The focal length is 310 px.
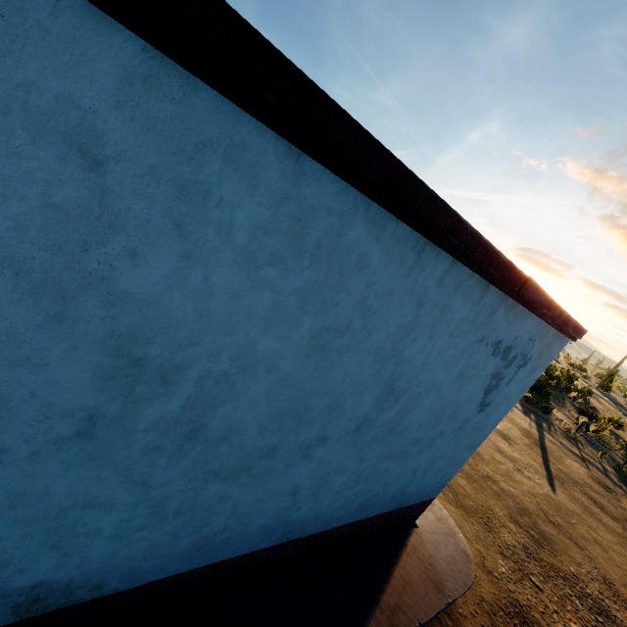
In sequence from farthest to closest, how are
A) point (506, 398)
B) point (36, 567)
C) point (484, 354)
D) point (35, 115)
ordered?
1. point (506, 398)
2. point (484, 354)
3. point (36, 567)
4. point (35, 115)

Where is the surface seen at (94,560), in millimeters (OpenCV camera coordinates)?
(-1758, 1987, 2518)

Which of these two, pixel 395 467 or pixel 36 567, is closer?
pixel 36 567

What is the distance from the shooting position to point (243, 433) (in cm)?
259

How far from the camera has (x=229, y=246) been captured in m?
1.73

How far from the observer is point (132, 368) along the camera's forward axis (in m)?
1.83

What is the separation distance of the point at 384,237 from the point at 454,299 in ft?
4.14

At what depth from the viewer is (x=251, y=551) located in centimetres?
375

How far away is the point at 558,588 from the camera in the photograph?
7195 mm

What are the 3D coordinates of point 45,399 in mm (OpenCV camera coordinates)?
(-1436, 459, 1680)

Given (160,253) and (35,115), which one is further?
(160,253)

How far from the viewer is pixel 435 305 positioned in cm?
296

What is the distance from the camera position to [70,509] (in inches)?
84.2

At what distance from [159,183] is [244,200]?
1.32 ft

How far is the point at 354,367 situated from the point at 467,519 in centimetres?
756

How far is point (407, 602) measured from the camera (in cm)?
505

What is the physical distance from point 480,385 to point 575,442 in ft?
73.2

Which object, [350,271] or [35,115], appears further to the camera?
[350,271]

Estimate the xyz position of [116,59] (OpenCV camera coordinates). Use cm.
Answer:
(-73, -95, 117)

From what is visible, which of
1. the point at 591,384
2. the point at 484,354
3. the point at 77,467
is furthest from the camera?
the point at 591,384

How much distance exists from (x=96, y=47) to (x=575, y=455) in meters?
24.2

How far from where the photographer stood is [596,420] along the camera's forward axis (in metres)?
28.0

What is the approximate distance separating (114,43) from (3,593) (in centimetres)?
350
